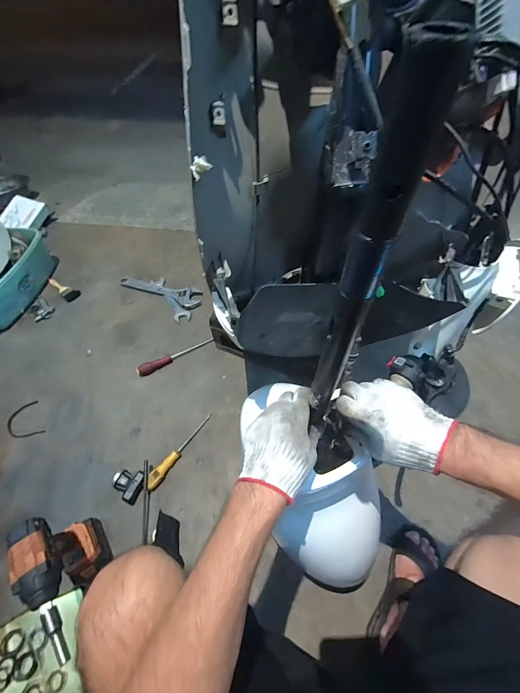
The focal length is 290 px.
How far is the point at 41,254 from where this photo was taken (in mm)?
1232

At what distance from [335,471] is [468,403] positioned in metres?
0.765

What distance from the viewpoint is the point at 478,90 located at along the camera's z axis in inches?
12.59

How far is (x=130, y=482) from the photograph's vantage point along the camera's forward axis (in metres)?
0.758

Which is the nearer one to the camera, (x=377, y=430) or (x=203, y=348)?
(x=377, y=430)

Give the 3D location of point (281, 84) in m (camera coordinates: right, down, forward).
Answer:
(0.027, -0.338, 0.372)

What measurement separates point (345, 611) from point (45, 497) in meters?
0.794

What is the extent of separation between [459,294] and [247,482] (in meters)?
0.382

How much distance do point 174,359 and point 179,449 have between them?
0.312 metres

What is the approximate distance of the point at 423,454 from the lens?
1.057ft

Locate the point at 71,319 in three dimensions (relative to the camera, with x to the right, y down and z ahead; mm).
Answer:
(-770, -111, 1179)

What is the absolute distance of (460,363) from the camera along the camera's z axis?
97.3 centimetres

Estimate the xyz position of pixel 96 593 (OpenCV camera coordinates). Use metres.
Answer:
(-0.174, 0.263, 0.307)

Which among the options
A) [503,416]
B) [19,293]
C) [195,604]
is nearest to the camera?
[195,604]

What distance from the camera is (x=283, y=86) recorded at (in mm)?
373

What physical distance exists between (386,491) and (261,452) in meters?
0.581

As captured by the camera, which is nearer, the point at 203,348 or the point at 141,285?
the point at 203,348

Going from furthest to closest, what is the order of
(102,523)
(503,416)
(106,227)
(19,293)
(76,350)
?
(106,227)
(19,293)
(76,350)
(503,416)
(102,523)

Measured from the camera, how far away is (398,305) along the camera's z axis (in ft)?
1.821

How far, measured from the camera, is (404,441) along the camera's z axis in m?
0.330

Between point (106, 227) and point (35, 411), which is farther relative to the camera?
point (106, 227)

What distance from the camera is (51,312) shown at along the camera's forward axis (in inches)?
46.01

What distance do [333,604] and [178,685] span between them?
0.547 metres
